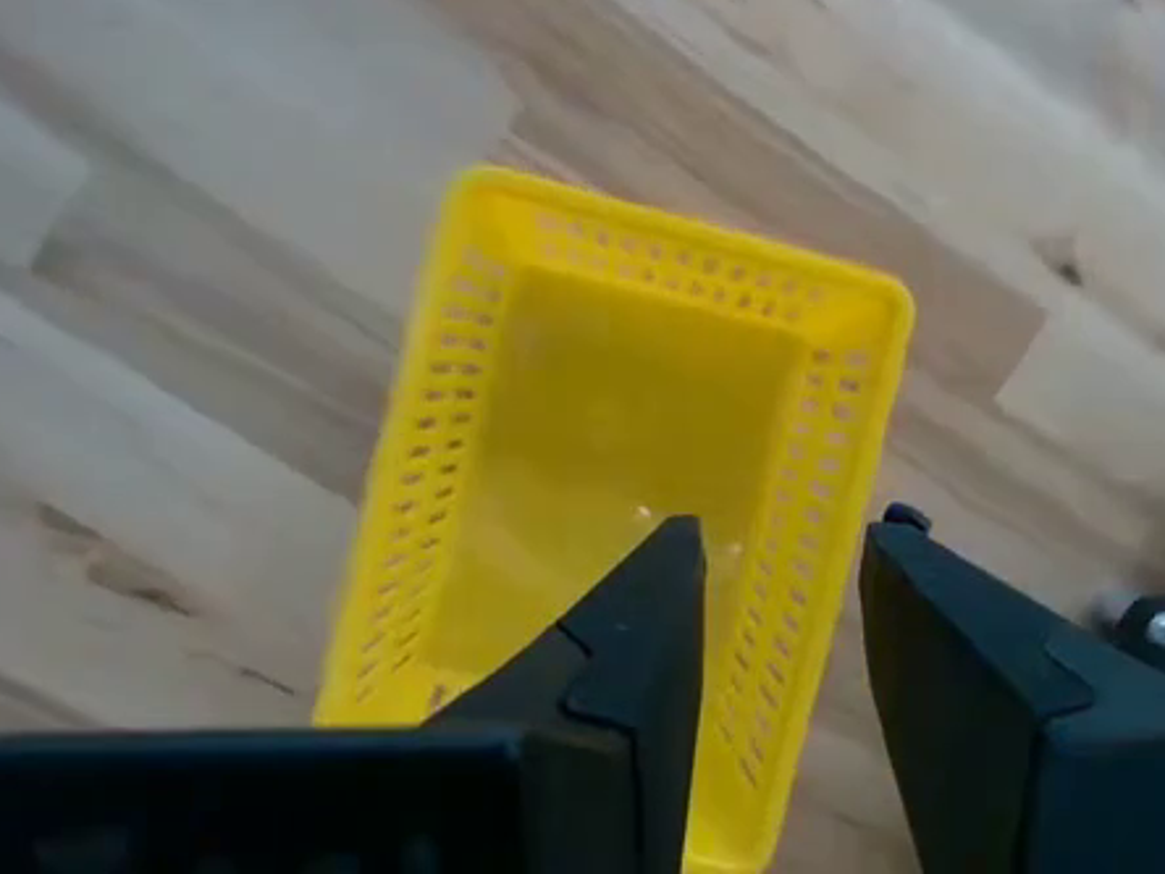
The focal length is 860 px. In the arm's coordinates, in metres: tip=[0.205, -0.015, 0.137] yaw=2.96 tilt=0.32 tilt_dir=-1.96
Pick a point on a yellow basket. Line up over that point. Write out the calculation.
Yellow basket: at (615, 455)
Spot straight below the gripper: (710, 439)
Offset right in the image ≈ -0.029 m
Offset up in the image ≈ -0.004 m
Image right, in the arm's axes = (cos(yaw), sin(yaw)) = (cos(2.96), sin(2.96)) = (-0.984, 0.181)
Image up, in the arm's axes = (-sin(yaw), cos(yaw)) = (-0.181, -0.984)
Move = offset right × image right + offset up × image up = -0.029 × (-0.984, 0.181) + (-0.004) × (-0.181, -0.984) = (0.029, -0.001) m
New position = tip + move = (0.205, -0.015) + (0.029, -0.001) = (0.234, -0.016) m
Distance to move = √(0.029² + (-0.001)²) = 0.029 m
Lined up before the move (within 0.02 m)? 0.029 ≥ 0.02, so no
